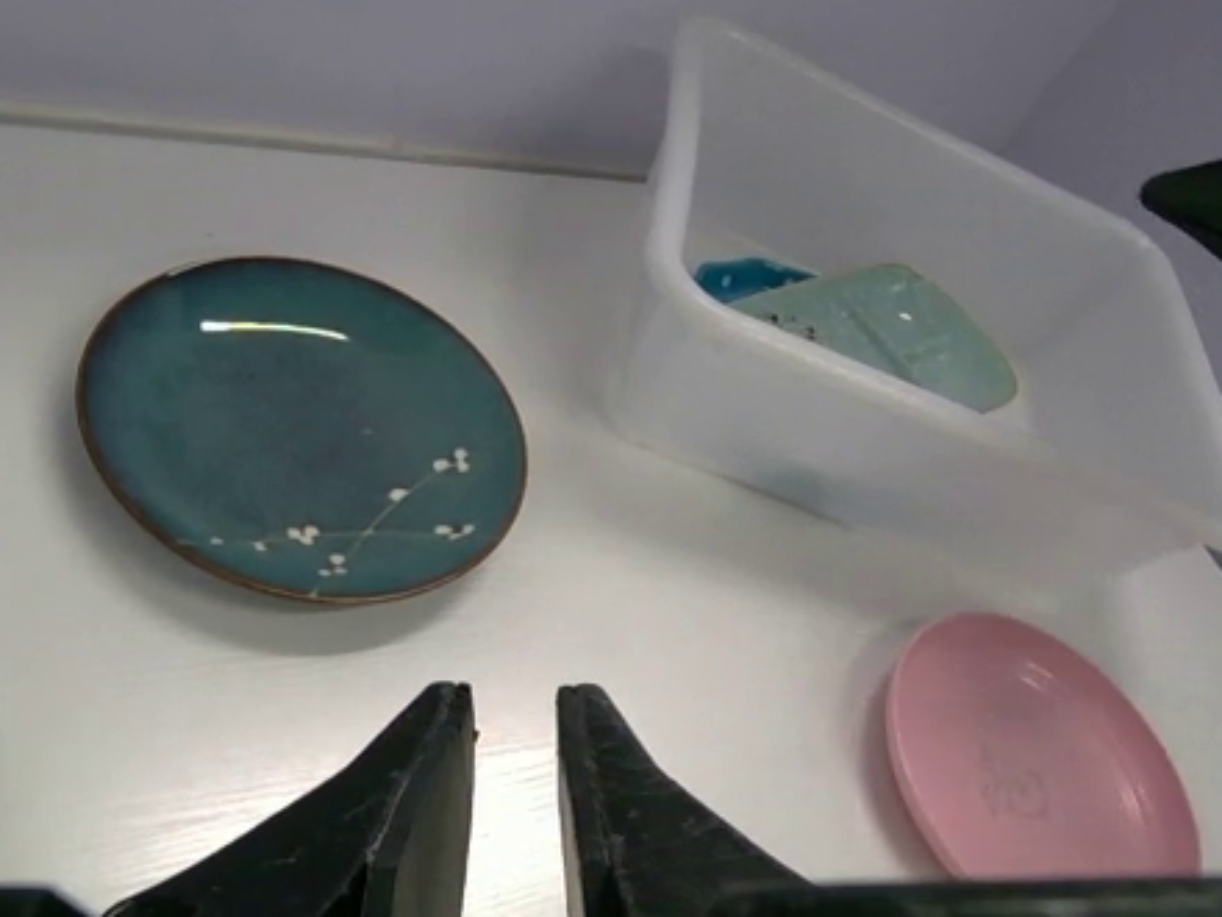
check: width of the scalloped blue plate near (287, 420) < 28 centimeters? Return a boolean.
true
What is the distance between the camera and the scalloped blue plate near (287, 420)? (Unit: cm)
53.0
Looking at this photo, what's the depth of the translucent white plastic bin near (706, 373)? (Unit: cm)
55.4
